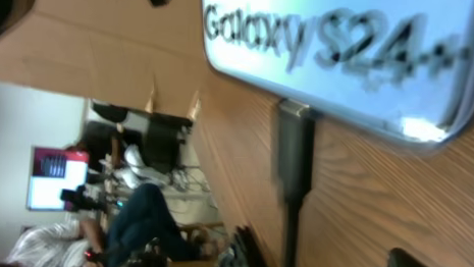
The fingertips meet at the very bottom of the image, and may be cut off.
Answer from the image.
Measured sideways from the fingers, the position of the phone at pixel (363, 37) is 1.2cm to the right.
